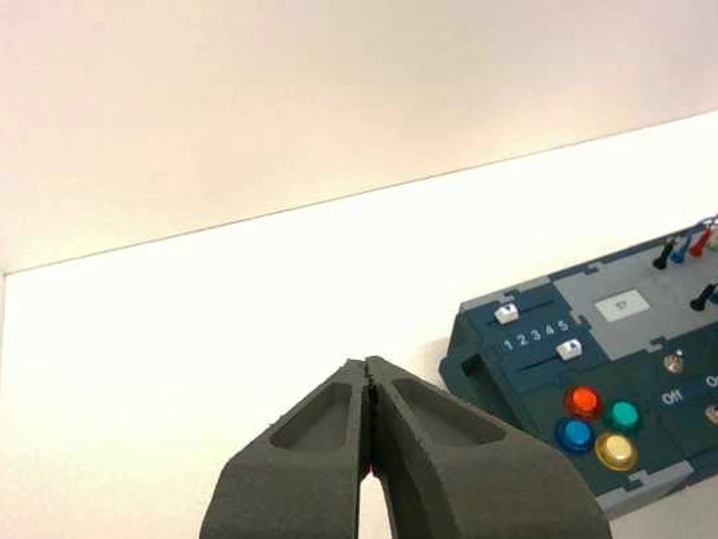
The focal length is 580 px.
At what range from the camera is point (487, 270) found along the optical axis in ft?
2.363

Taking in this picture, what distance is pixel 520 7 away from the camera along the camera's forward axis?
670 millimetres

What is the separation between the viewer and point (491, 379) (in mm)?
535

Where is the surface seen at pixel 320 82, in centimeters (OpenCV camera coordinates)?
(-4.5, -21.1, 65.6)

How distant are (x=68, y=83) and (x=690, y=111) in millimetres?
860

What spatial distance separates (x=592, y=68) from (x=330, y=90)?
1.172 ft

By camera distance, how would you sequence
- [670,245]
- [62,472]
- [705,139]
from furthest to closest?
[705,139] → [670,245] → [62,472]

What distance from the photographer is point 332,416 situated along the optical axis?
0.101m

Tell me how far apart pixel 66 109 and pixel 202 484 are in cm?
40.6

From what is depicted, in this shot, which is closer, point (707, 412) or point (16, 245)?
point (707, 412)

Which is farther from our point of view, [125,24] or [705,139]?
[705,139]

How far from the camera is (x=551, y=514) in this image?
0.072 m

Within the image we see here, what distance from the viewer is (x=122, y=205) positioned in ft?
2.275

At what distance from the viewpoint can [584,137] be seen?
868mm

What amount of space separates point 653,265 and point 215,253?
1.654 feet

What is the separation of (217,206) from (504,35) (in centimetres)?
40.5

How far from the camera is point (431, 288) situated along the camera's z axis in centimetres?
70.4

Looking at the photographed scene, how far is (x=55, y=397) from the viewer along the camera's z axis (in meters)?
0.608

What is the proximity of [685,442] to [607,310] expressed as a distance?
13.8cm

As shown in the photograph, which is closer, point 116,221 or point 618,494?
point 618,494

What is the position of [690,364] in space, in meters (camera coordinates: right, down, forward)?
(0.302, 0.087, 0.541)

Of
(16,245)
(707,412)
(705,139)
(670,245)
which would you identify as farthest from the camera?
(705,139)

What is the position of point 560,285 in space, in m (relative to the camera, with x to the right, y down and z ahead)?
(0.203, 0.017, 0.597)
